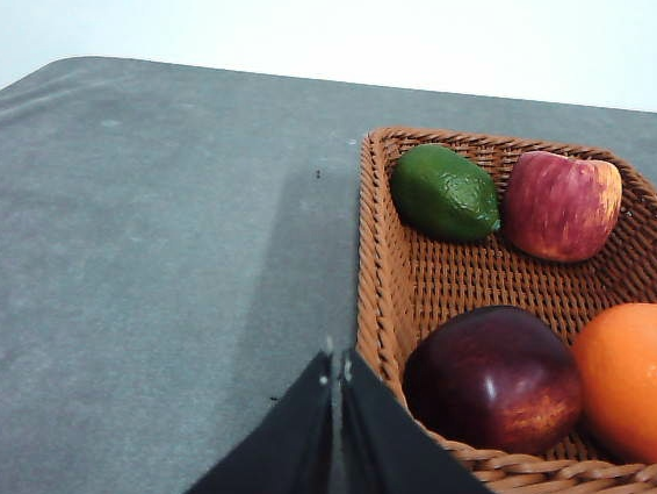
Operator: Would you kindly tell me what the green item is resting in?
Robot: A brown wicker basket
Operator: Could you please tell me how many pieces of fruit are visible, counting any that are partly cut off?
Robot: There are four pieces of fruit visible.
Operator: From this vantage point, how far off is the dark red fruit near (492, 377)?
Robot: 0.195 m
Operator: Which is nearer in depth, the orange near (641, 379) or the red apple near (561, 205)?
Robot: the orange
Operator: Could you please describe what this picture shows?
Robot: A brown wicker basket holding a green fruit, a red apple, a dark red fruit and an orange sits on a grey surface, with dark gripper fingers at the bottom of the view.
